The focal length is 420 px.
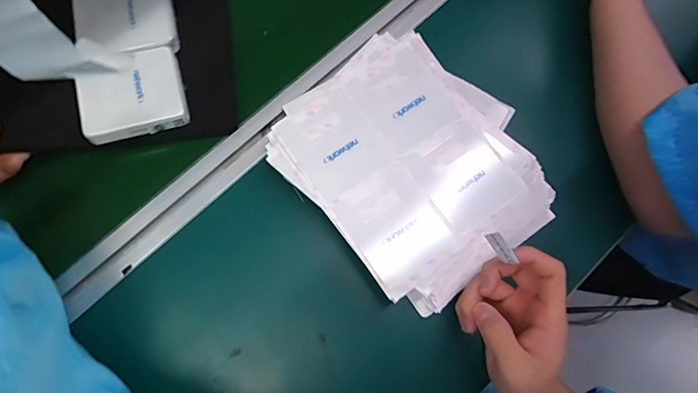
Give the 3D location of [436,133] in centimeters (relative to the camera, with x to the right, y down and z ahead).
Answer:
(8.2, -5.9, 39.8)

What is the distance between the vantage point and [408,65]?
0.41 metres

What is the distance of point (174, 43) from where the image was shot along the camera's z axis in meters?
0.43

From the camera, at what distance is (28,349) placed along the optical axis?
27.3cm

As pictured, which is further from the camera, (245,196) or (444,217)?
(245,196)

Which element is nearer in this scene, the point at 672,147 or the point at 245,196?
the point at 672,147

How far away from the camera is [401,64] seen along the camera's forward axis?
412 mm

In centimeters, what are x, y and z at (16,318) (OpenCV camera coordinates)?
(-22.7, 8.4, 27.8)

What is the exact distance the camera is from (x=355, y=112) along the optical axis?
1.306ft

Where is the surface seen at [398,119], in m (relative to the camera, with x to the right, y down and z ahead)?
(0.046, -0.072, 0.400)

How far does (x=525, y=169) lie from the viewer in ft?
1.28

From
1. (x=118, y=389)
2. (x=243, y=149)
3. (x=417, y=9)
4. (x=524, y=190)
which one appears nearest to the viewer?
(x=118, y=389)

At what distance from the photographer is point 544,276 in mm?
318

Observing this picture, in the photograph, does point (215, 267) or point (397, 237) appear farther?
point (215, 267)

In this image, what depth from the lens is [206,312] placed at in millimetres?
432

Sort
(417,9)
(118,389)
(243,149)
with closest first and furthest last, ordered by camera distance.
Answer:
(118,389), (243,149), (417,9)

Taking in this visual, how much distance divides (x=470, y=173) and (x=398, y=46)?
14.5cm

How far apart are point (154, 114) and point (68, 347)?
217mm

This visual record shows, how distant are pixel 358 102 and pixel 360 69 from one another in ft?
0.12

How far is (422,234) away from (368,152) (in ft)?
0.29

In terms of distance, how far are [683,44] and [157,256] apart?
73.2cm

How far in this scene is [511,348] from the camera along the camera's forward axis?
314mm

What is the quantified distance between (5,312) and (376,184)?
291 millimetres
